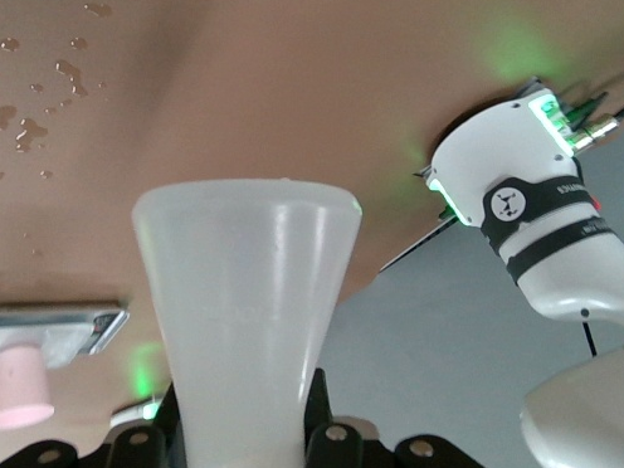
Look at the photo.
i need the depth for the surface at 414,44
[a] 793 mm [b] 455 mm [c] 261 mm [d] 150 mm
[b] 455 mm
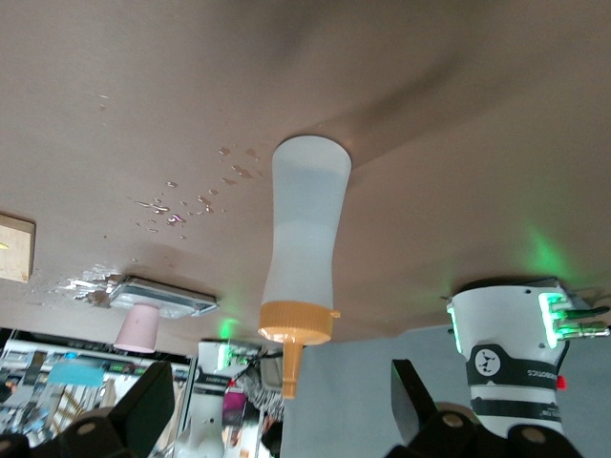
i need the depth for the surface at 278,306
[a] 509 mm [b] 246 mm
[b] 246 mm
